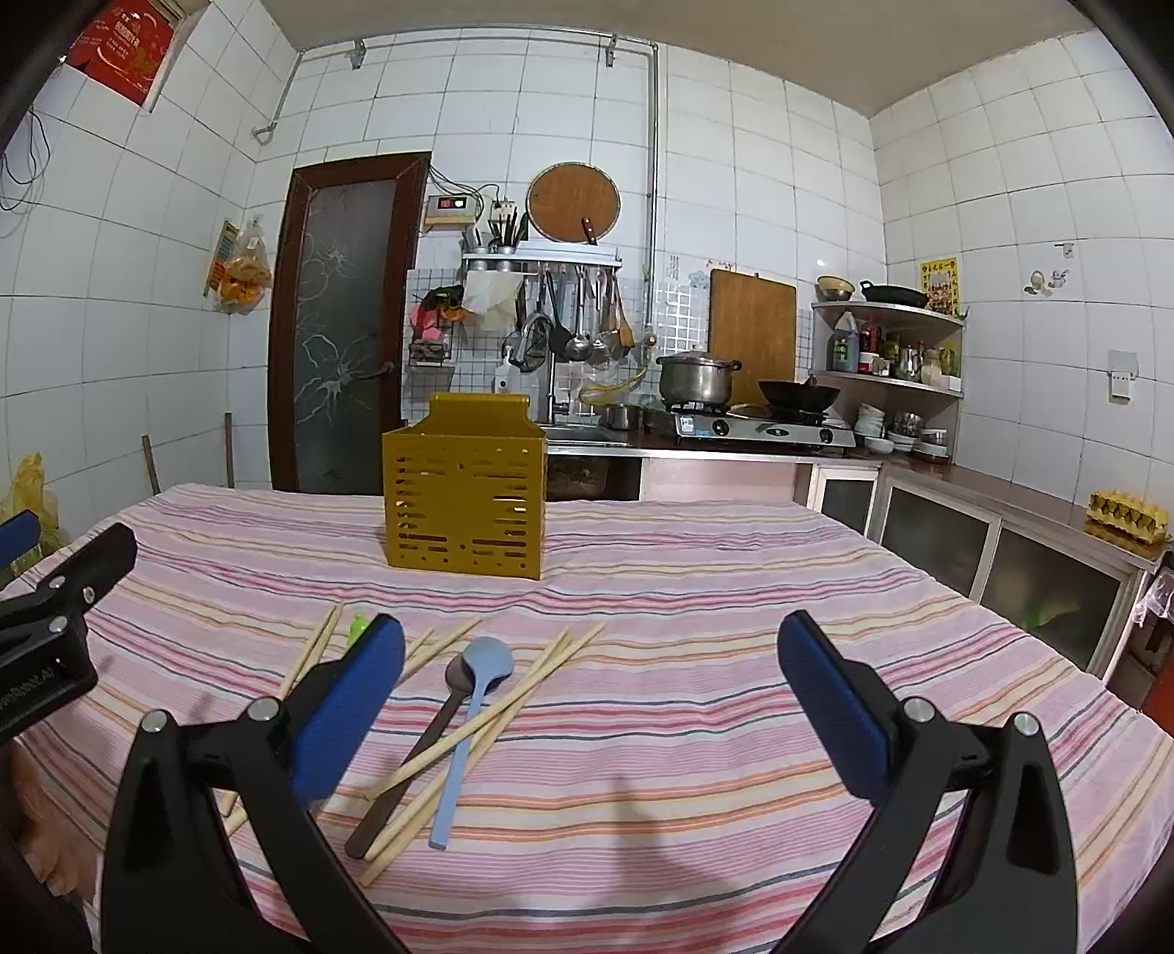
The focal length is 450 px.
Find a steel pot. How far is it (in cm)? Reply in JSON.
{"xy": [690, 376], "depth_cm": 138.8}
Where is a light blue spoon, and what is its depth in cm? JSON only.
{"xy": [486, 657], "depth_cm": 26.6}
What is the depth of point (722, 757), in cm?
19.4
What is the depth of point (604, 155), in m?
1.523
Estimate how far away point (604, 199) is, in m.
1.555
